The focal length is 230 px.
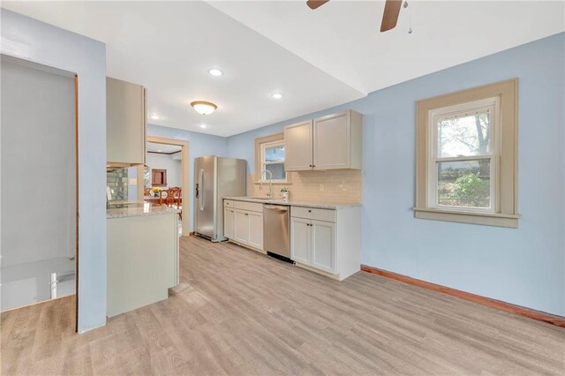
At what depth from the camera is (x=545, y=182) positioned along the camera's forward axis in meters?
2.05

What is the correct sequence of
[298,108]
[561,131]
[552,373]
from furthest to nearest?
[298,108]
[561,131]
[552,373]

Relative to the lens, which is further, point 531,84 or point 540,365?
point 531,84

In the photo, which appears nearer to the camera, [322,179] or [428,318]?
[428,318]

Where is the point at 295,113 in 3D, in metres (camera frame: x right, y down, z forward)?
(0.23, -1.32, 4.09)

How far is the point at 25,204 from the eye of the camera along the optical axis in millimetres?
2221

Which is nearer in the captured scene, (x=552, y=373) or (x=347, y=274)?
(x=552, y=373)

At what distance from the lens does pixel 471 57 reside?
239cm

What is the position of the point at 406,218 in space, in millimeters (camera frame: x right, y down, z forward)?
(1568, 385, 2914)

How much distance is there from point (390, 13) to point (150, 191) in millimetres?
9495

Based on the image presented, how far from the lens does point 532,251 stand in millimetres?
2107

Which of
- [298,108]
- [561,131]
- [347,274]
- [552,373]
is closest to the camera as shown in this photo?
[552,373]

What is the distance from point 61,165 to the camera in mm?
2365

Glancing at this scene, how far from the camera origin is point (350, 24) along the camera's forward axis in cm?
233

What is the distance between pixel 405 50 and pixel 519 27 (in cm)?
90

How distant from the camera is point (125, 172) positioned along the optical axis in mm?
4133

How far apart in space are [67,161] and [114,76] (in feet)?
3.52

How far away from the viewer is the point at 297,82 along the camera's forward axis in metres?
2.80

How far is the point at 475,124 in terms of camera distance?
247 centimetres

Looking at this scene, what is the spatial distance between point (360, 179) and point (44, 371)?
3.50 m

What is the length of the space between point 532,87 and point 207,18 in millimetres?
2891

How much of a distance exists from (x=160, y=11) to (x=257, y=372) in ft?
8.37

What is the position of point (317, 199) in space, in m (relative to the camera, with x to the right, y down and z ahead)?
(0.60, 0.19, 3.98)
